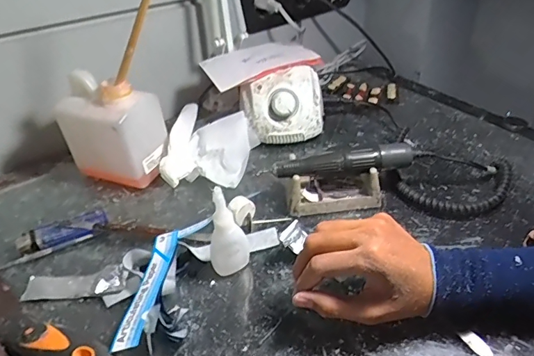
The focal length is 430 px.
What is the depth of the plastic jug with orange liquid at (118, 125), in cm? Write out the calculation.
Edge pixels: (54, 108), (164, 146)
Physical span ≈ 13.2 cm
Apparent span = √((164 − 54)² + (146 − 108)²) = 116 px
Distance from the camera = focal length × physical span ÷ apparent span = 430 × 13.2 ÷ 116 = 48.9 cm
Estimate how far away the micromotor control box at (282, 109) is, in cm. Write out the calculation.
Edge pixels: (239, 104), (323, 104)
Physical span ≈ 11.0 cm
Apparent span = 323 − 239 = 84 px
Distance from the camera = focal length × physical span ÷ apparent span = 430 × 11.0 ÷ 84 = 56.3 cm
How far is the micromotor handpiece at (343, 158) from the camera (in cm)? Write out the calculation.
Edge pixels: (273, 166), (415, 154)
Physical span ≈ 15.0 cm
Apparent span = √((415 − 273)² + (166 − 154)²) = 143 px
Distance from the camera = focal length × physical span ÷ apparent span = 430 × 15.0 ÷ 143 = 45.1 cm
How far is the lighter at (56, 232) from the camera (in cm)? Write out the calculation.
Edge pixels: (15, 245), (108, 219)
Physical span ≈ 9.7 cm
Apparent span = √((108 − 15)² + (245 − 219)²) = 97 px
Distance from the camera = focal length × physical span ÷ apparent span = 430 × 9.7 ÷ 97 = 43.0 cm
